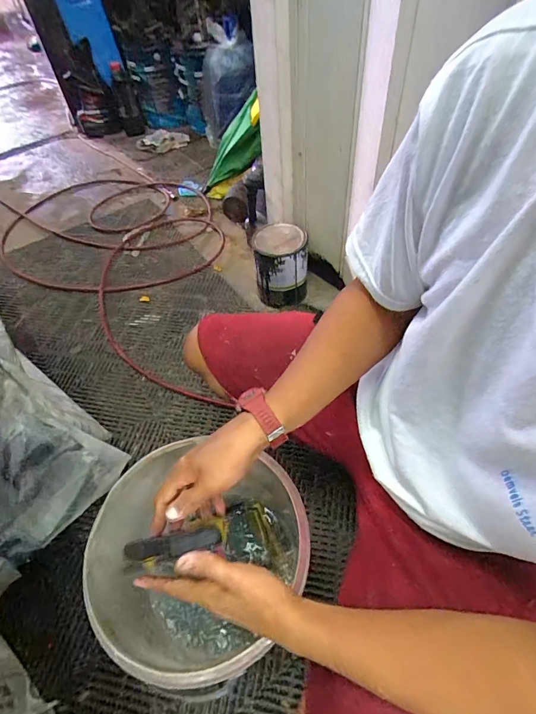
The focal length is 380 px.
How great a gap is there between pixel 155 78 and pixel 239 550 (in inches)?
85.91

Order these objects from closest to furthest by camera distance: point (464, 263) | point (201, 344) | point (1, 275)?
point (464, 263), point (201, 344), point (1, 275)

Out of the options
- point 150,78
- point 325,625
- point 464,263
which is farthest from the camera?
point 150,78

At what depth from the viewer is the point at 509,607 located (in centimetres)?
37.6

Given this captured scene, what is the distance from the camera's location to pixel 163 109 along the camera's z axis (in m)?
1.961

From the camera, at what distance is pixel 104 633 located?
18.02 inches

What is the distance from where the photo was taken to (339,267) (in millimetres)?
1177

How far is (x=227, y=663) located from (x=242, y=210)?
1.365m

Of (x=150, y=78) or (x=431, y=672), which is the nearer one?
(x=431, y=672)

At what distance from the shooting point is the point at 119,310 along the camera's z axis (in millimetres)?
1215

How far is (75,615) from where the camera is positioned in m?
0.732

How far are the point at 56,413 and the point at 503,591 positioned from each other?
589 millimetres

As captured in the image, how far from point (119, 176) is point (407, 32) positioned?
1606 millimetres

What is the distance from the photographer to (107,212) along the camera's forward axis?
63.55 inches

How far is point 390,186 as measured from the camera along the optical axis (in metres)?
0.365

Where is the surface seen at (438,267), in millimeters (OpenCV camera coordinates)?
(133, -70, 297)

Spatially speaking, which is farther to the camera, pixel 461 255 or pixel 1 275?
pixel 1 275

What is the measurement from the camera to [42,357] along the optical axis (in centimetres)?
108.0

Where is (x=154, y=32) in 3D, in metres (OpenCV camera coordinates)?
(-0.530, -1.511, 1.780)

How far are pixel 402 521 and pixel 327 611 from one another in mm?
153

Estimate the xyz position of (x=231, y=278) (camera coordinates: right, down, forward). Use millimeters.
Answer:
(-125, -268, 1302)

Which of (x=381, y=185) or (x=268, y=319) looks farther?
(x=268, y=319)

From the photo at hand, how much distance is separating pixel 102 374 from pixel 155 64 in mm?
1672
